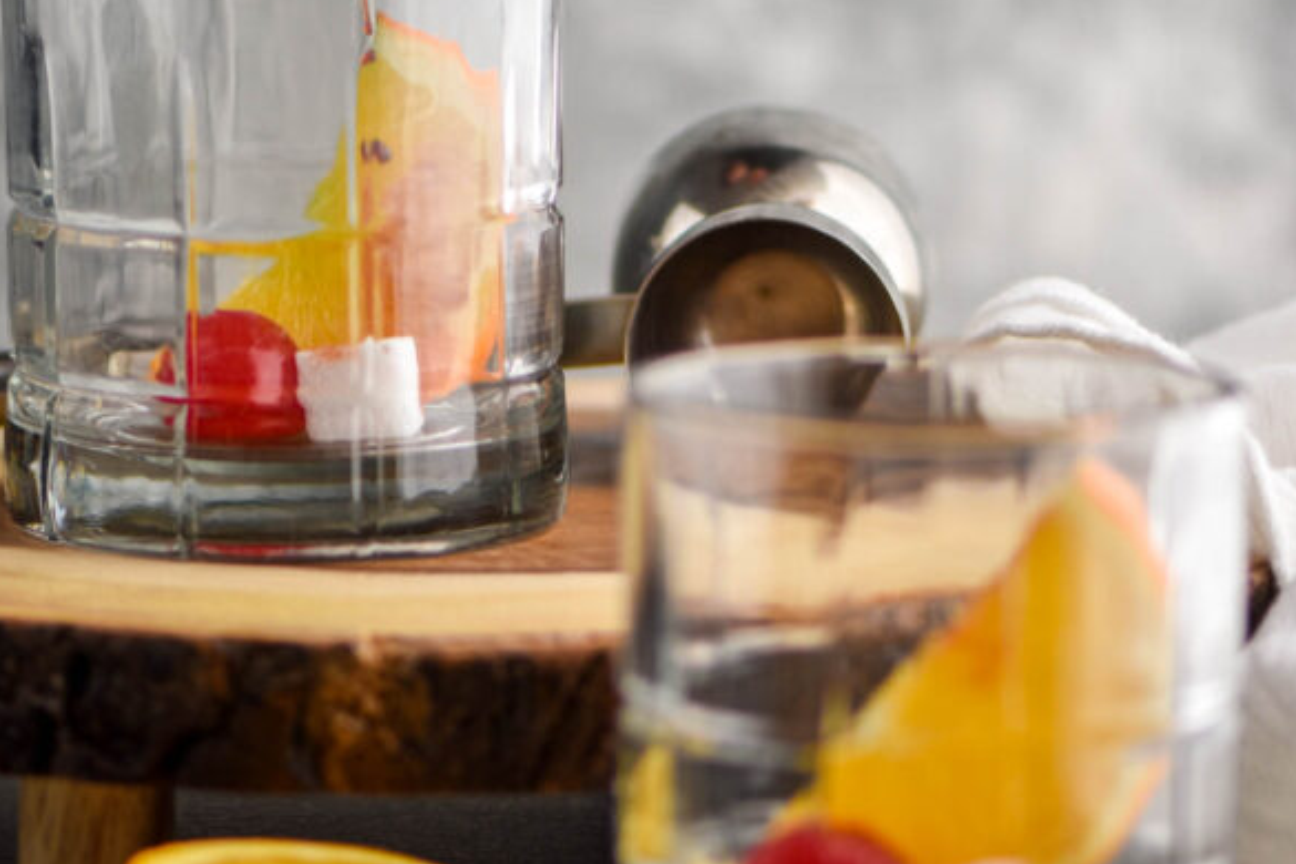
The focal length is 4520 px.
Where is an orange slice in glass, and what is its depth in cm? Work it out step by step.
Pixel: (1024, 707)
Opposite edges: (907, 862), (1146, 517)
Size in pixels = √((1146 − 907)² + (862 − 517)²) = 420 px
Actual size ≈ 5.3 cm
Distance from the camera = focal length × actual size / size in pixels = 4520 × 5.3 / 420 = 57.0 cm
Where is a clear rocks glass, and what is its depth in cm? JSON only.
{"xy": [282, 224], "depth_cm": 71.8}
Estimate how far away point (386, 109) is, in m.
0.714
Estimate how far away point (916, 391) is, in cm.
62.2
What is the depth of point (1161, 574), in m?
0.573
